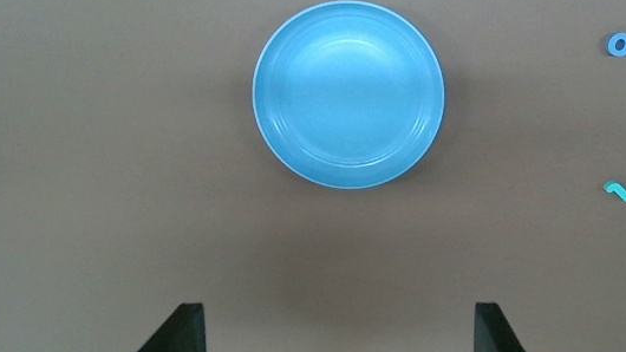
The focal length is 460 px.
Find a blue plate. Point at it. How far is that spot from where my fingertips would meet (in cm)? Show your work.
Where the fingertips would meet: pixel (341, 312), depth ≈ 16.4 cm
Blue plate: pixel (349, 90), depth ≈ 49.0 cm
Ahead = object depth − fingertip depth = 49.0 − 16.4 = 32.6 cm
Right of the fingertips ≈ -1.2 cm
Down from the fingertips ≈ -11.5 cm
Straight-line distance = √(ahead² + right² + down²) = √(32.6² + (-1.2)² + (-11.5)²) = 34.6 cm
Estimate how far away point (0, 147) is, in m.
0.512
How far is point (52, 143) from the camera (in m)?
0.511
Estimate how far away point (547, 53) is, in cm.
48.3
